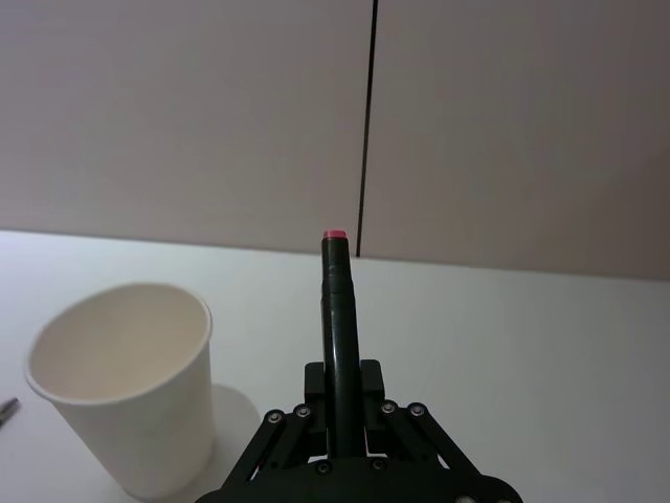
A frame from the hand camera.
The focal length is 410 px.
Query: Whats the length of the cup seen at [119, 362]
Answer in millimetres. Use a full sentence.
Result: Taking its longest dimension, the cup seen at [119, 362] measures about 121 millimetres.
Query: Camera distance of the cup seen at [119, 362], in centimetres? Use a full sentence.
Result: From where the picture was taken, the cup seen at [119, 362] is about 25.3 centimetres away.
